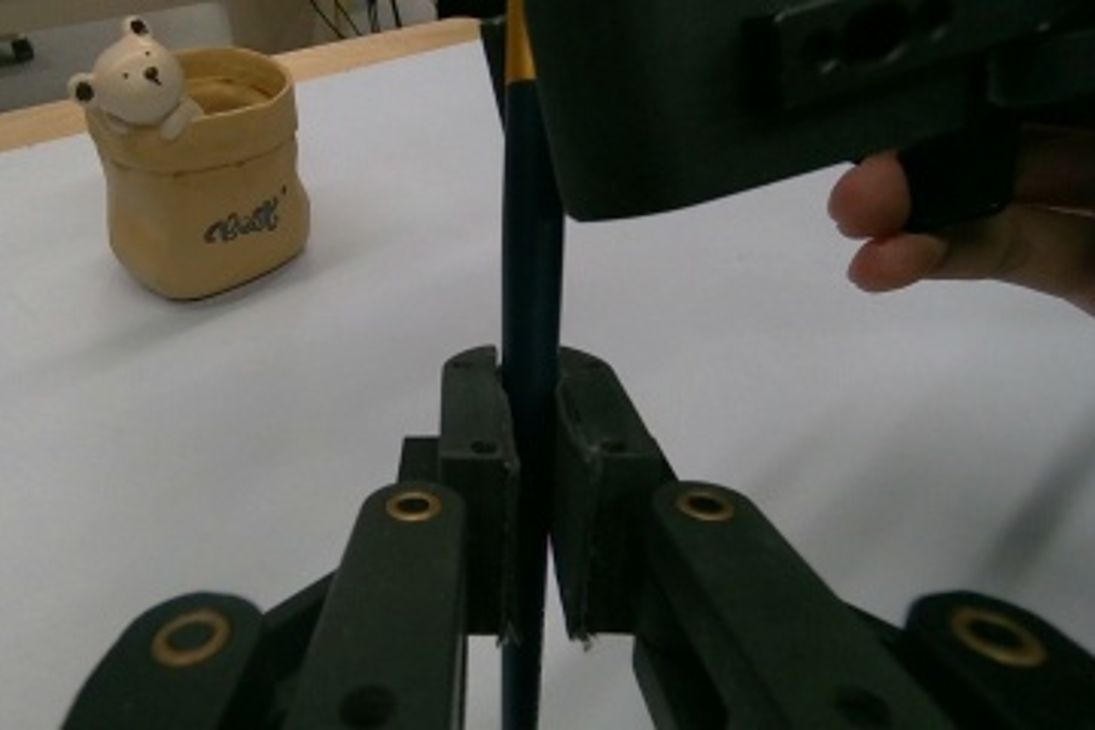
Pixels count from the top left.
> Looking at this photo, what's the depth of the tan bag-shaped cup, in inches?
9.7in
> Let's figure out how wide the tan bag-shaped cup is. (Unit: inches)
2.9in
